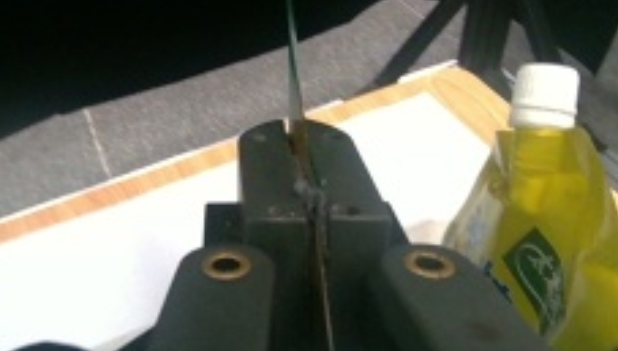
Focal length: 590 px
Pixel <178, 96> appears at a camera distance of 1.52 meters.
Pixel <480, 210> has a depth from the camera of 0.23 meters.
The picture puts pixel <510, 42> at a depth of 1.57 meters.
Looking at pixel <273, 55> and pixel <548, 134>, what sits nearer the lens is pixel <548, 134>.
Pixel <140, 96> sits 1.52 meters from the camera.
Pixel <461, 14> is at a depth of 1.58 meters.
